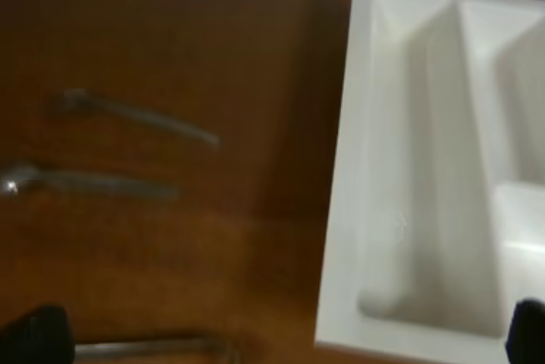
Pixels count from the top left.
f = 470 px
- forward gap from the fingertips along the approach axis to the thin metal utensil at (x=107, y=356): 4 inches
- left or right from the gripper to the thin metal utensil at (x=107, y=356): left
